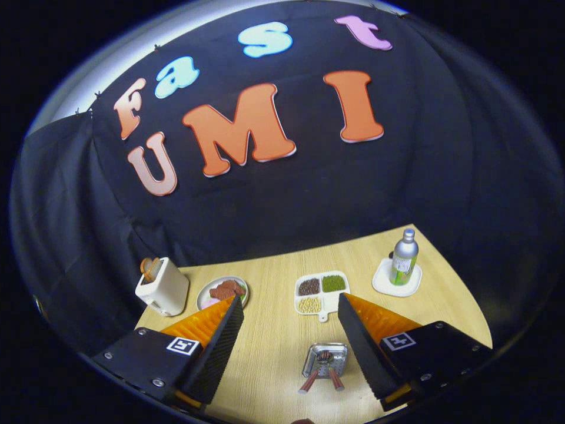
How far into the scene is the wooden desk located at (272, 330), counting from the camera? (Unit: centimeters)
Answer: Maybe 41.2 centimeters.
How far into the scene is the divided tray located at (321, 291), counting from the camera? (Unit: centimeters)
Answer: It's roughly 48.8 centimeters from the lens.
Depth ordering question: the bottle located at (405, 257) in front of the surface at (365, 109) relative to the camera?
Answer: Yep
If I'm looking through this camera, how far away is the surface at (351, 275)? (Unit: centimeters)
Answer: I'd say 52.7 centimeters.
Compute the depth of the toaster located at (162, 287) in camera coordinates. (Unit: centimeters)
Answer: Close to 49.6 centimeters.
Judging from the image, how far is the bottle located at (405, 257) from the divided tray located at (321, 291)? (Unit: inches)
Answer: Estimated: 10.1 inches.
